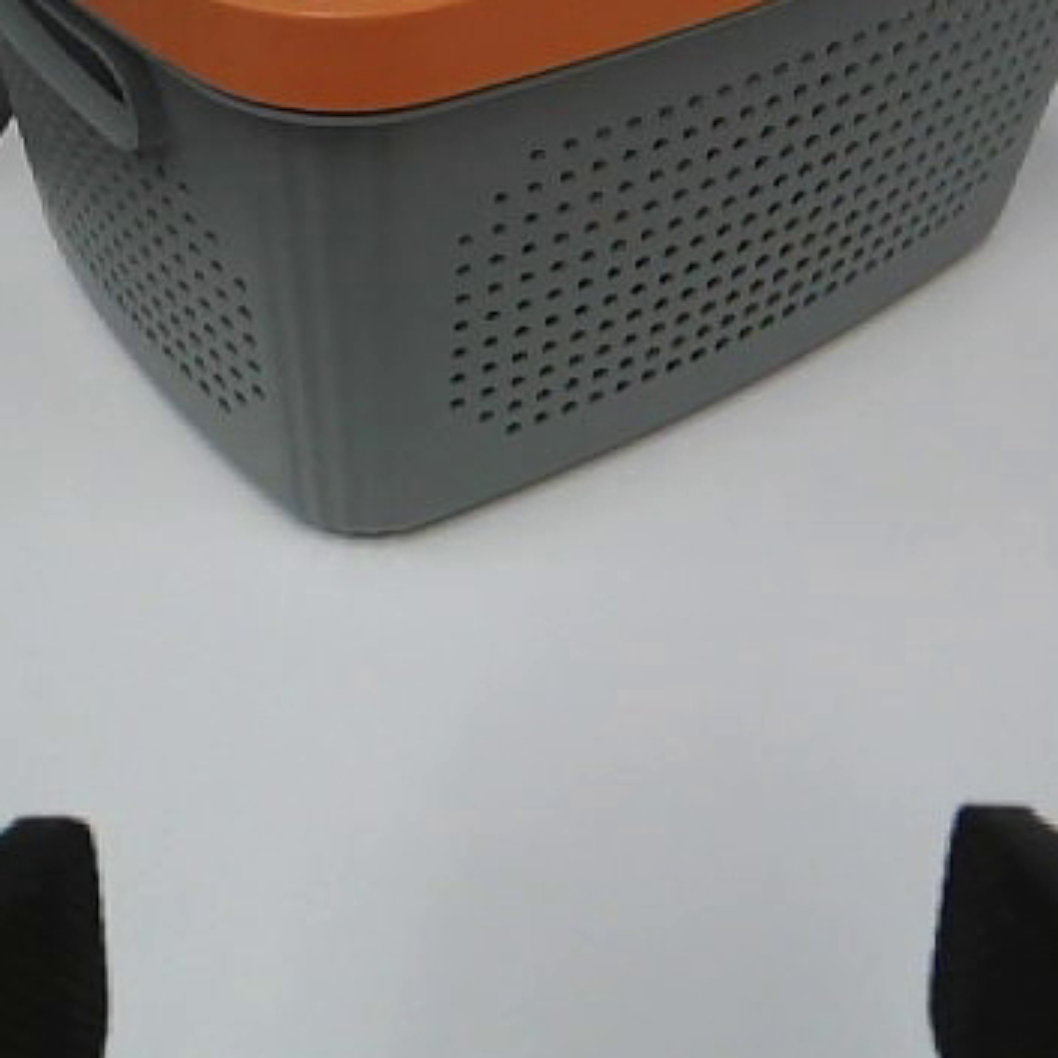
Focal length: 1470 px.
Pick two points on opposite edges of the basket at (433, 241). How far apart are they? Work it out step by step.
Physical size ~ 34.9 cm
Edge pixels: (46, 203), (999, 203)
Apparent size = 999 - 46 = 953 px
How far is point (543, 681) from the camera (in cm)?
44.5
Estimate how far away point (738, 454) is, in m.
0.513
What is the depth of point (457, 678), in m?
0.444
